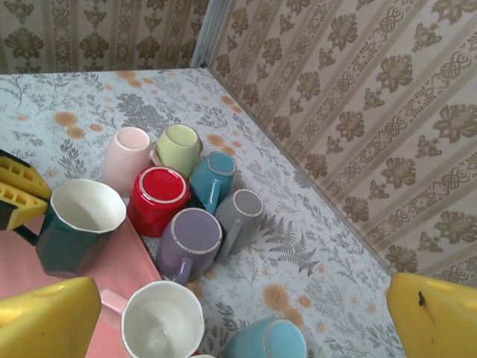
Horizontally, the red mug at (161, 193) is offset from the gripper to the left.
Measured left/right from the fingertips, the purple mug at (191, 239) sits 66 millimetres left.
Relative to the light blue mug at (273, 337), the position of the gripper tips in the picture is higher.
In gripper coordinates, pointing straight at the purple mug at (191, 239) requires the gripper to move down.
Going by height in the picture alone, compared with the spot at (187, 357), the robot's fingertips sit higher.
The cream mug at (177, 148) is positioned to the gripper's left.
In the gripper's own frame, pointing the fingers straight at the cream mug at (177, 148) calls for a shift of 101 millimetres left and 86 millimetres down.
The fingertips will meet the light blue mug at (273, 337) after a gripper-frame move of 39 millimetres right, 236 millimetres down and 156 millimetres forward.
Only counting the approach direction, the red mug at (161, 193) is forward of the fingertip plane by 308 millimetres.
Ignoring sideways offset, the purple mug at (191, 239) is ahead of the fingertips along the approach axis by 255 millimetres.
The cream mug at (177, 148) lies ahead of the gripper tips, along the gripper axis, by 385 millimetres.
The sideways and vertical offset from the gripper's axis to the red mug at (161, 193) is 115 millimetres left and 128 millimetres down.
